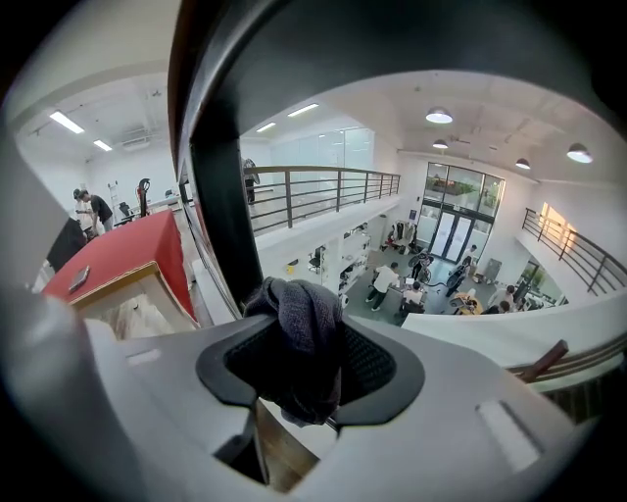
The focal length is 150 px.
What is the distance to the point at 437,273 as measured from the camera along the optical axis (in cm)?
492.5

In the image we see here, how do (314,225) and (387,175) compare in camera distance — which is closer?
(314,225)

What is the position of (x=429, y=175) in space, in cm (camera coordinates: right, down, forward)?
(492.7, -306.3, 495.4)

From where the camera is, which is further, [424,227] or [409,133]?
[424,227]

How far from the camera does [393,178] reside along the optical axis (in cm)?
527.2

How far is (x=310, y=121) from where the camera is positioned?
439.0 centimetres

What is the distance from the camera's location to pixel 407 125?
405.1 centimetres

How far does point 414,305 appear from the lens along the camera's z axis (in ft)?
9.401

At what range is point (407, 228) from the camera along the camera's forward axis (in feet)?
20.153

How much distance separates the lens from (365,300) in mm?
4208

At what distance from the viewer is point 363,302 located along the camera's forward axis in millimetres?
4161

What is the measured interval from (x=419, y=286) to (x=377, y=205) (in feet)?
8.000

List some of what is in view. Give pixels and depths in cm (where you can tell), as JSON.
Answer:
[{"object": "handrail", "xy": [289, 198], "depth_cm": 192.1}, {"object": "cloth", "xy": [299, 338]}]

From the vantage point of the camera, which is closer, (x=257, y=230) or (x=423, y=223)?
(x=257, y=230)

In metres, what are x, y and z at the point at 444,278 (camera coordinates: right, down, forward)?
(5.083, 1.228, 4.579)

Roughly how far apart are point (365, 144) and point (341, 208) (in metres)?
2.347

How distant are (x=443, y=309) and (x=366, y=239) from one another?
10.581ft

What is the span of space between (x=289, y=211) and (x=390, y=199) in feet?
14.580
